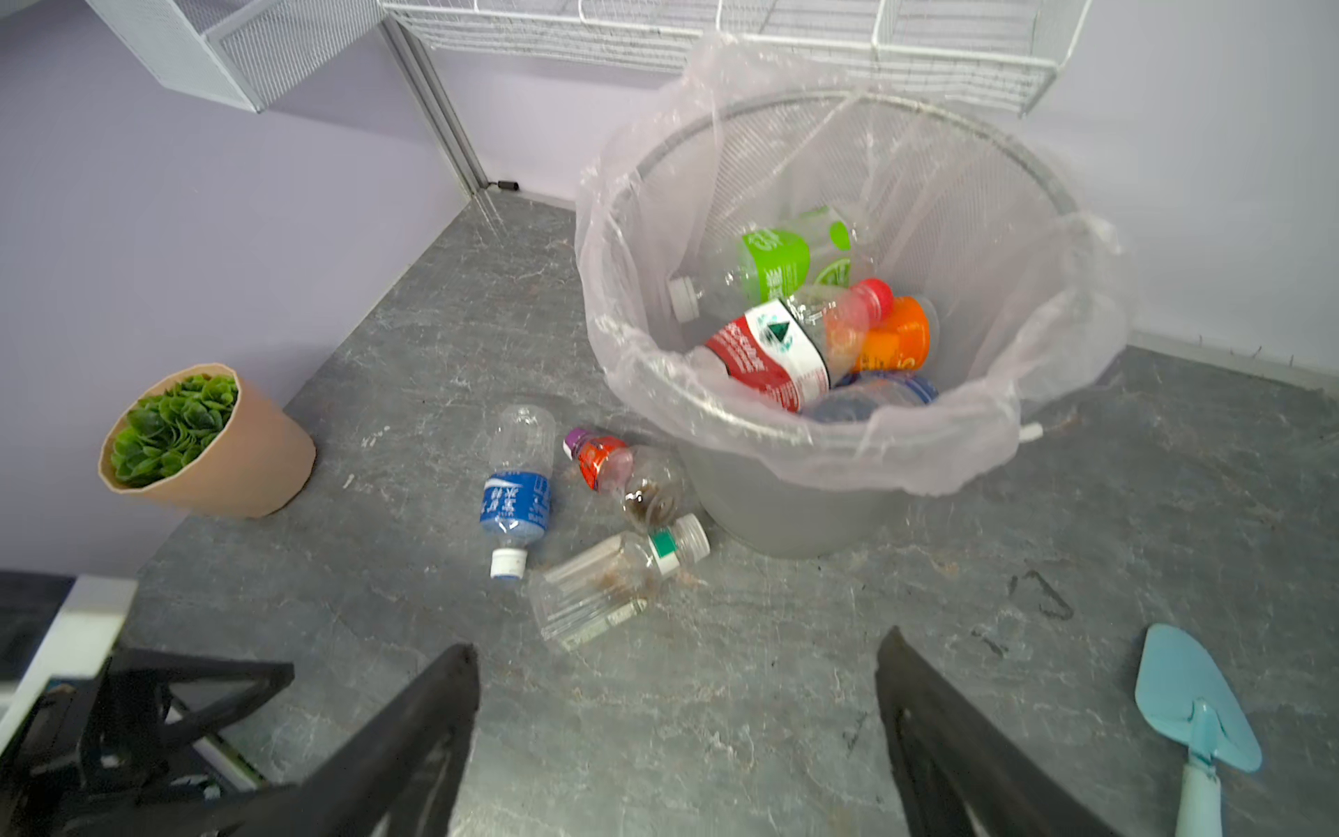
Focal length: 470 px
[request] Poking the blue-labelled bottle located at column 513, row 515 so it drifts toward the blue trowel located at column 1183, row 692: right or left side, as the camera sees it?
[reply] left
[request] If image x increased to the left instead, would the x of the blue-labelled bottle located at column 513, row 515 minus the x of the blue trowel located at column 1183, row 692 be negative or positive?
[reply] positive
